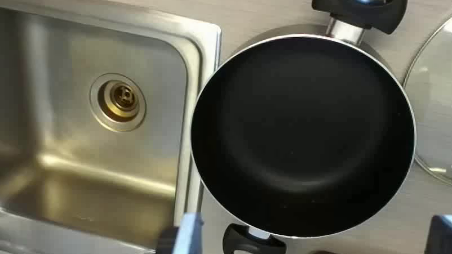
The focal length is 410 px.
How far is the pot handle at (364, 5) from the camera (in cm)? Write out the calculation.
Actual span ~ 8.2 cm
Endpoints: (311, 5), (406, 5)
Span in pixels = 406 - 311 = 95 px
Distance from the camera = focal length * actual span / span in pixels = 410 * 8.2 / 95 = 35.4 cm
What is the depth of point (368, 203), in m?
0.504
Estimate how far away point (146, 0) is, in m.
0.523
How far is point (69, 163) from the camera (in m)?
0.867
